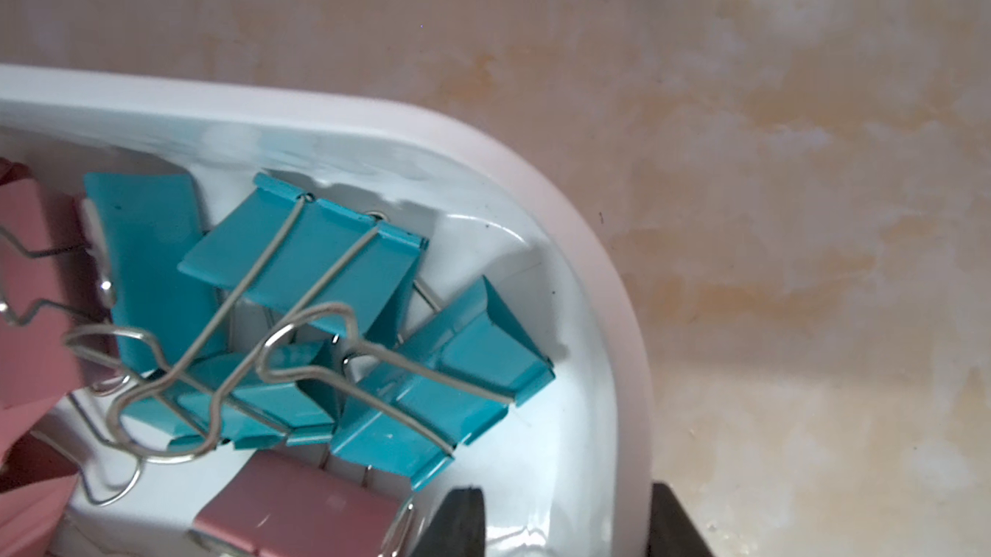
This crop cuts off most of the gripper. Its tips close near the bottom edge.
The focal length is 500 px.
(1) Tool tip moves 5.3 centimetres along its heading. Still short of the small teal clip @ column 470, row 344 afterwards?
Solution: no
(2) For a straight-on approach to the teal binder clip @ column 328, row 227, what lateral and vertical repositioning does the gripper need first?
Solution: left 5.9 centimetres, up 3.3 centimetres
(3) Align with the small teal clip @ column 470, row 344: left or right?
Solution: left
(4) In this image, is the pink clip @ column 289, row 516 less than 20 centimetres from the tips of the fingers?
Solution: yes
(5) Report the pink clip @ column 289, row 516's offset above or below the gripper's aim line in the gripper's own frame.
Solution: down 3.8 centimetres
